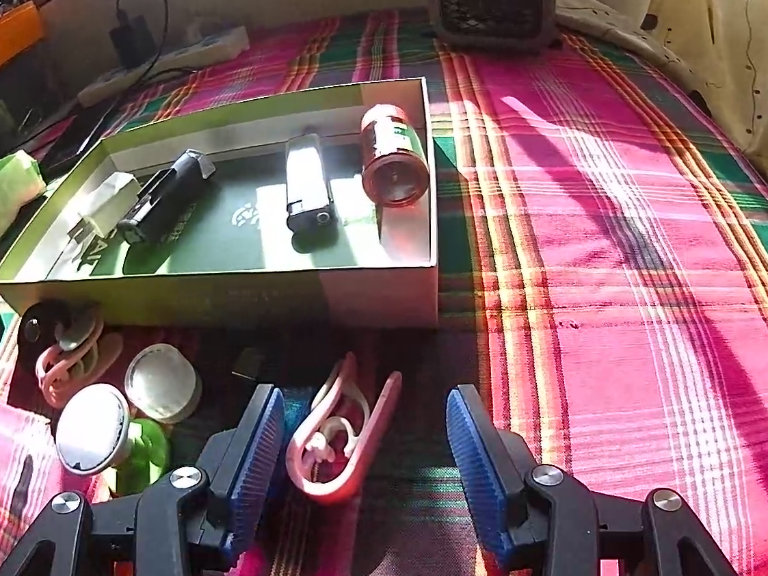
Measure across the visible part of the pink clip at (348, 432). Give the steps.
Real size ≈ 2.3 cm
Edges: (308, 414), (378, 446)
Apparent size = √((378 − 308)² + (446 − 414)²) = 77 px
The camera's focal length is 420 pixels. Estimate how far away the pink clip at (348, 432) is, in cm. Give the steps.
Depth = focal length × real size ÷ apparent size = 420 × 2.3 ÷ 77 = 12.5 cm
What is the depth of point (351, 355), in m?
0.145
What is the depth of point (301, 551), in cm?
11.0
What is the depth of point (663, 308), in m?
0.140
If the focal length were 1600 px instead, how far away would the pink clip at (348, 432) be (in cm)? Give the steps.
Depth = focal length × real size ÷ apparent size = 1600 × 2.3 ÷ 77 = 47.8 cm
